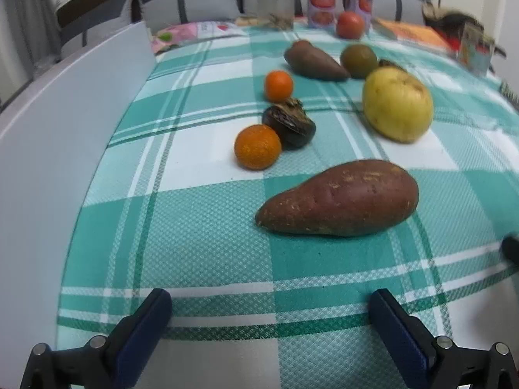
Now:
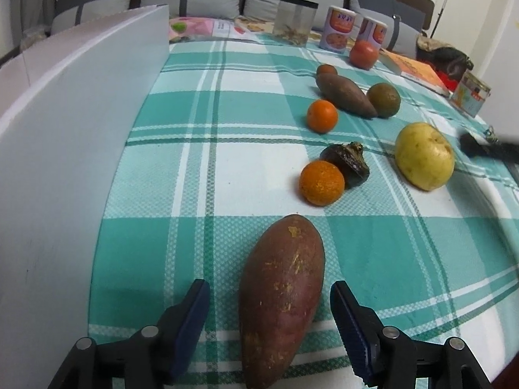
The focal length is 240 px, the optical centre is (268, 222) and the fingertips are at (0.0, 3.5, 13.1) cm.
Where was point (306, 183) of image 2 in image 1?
[236, 148]
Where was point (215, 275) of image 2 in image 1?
[147, 240]
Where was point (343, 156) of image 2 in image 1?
[273, 114]
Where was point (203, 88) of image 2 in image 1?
[177, 87]
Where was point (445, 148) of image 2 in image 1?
[415, 88]
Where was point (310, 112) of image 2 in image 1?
[265, 84]
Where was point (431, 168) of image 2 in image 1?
[398, 112]
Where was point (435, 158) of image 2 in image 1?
[400, 99]
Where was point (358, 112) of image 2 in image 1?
[328, 76]
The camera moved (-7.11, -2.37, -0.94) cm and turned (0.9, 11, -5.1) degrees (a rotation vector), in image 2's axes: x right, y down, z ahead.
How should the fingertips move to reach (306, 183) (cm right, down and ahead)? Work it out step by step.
Same point in image 1: (236, 148)
Lens distortion: small
Without the rotation = (236, 148) rotated by (-0.9, -11, 5.1) degrees = (195, 144)
Shift in x = 195 - 306 = -111 px
Pixels from centre = 195 - 268 = -73 px
Depth = (focal length · move right - pixels from centre · move ahead) / shift = (240 · (-7.11) - (-73) · (-0.94)) / (-111) = (-1706.4 - 68.62) / (-111) = -1775.02 / (-111) = 16.0 cm
Right of the camera = (x - centre x) · depth / focal length = (306 - 268) · 16.0 / 240 = 2.5 cm
Down from the camera = (y - centre y) · depth / focal length = (183 - 222) · 16.0 / 240 = -2.6 cm
From the fingertips = (right, down, depth) - fingertips = (2.5, -2.6, 16.0) - (0.0, 3.5, 13.1) = (2.5, -6.1, 2.9) cm
Between the fingers? no
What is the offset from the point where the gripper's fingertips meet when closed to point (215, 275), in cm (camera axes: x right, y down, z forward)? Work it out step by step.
Same point in image 1: (147, 240)
Lens distortion: too large to triangulate
Estimated depth ≈ 12.9 cm
Right of the camera ≈ -3.0 cm
Down from the camera ≈ 2.9 cm
From the fingertips = (right, down, depth) - fingertips = (-3.0, 2.9, 12.9) - (0.0, 3.5, 13.1) = (-3.0, -0.6, -0.2) cm
Between the fingers? maybe
